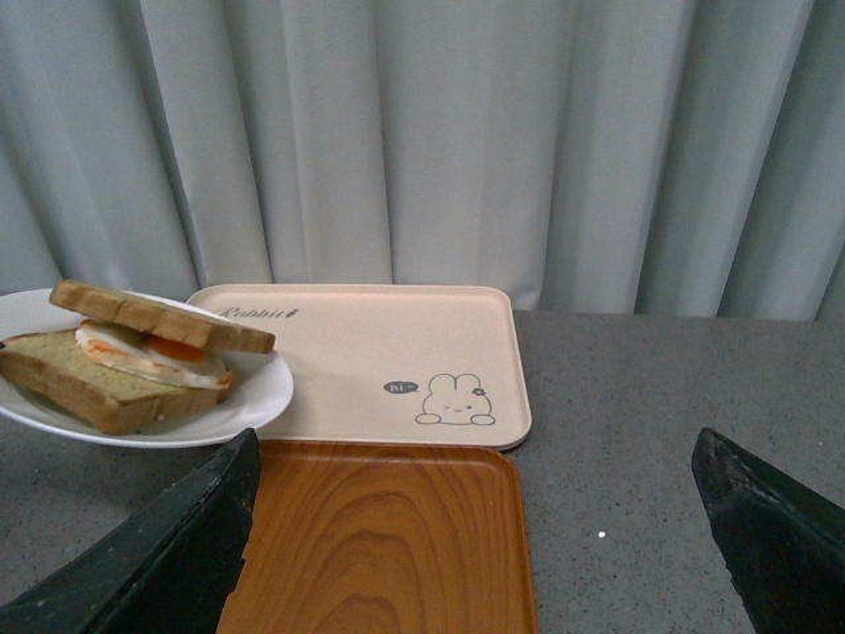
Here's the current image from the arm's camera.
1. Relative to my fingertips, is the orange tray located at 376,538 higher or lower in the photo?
Lower
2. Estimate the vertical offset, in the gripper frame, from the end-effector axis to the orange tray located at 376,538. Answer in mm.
233 millimeters down
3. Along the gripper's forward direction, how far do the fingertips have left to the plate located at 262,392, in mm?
Roughly 260 millimeters
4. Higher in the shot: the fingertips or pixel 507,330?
Pixel 507,330
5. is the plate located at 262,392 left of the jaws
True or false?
True
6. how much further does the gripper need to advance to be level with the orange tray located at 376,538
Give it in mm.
Roughly 157 millimeters
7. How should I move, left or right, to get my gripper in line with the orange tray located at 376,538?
Left
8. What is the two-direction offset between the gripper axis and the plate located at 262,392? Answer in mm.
138 millimeters left, 190 millimeters down
